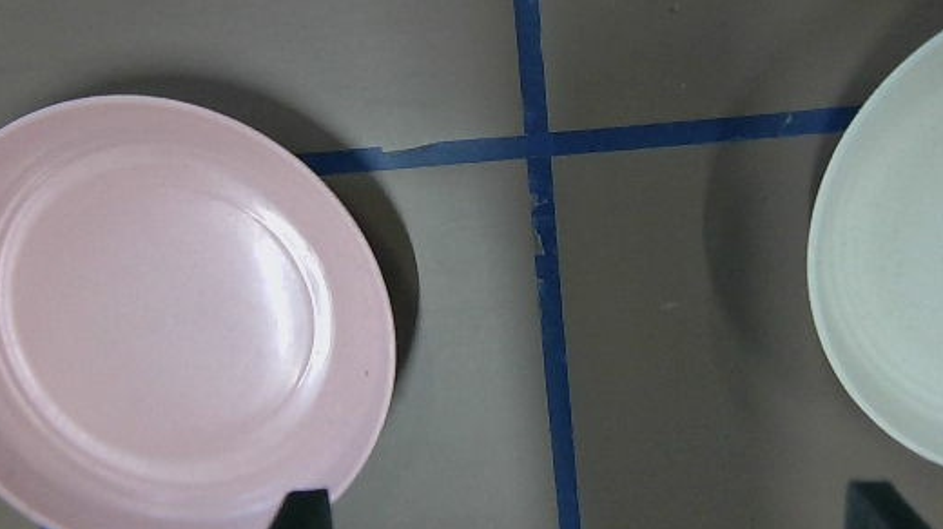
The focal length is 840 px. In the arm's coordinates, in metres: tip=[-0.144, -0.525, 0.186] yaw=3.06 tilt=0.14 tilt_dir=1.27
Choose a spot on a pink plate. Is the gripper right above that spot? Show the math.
Pink plate: pixel (164, 354)
Spot straight below the gripper: (562, 226)
Gap right in the image ≈ -0.173 m
Gap up in the image ≈ -0.058 m
Image right, in the arm's axes = (cos(yaw), sin(yaw)) = (cos(3.06), sin(3.06)) = (-0.997, 0.082)
Image up, in the arm's axes = (-sin(yaw), cos(yaw)) = (-0.082, -0.997)
Move = gap right * image right + gap up * image up = -0.173 * (-0.997, 0.082) + (-0.058) * (-0.082, -0.997) = (0.177, 0.044) m
Target = tip + move = (-0.144, -0.525) + (0.177, 0.044) = (0.033, -0.481) m
Length of the move = sqrt(0.177^2 + 0.044^2) = 0.182 m
Lined up (within 0.02 m)? 0.182 >= 0.02, so no
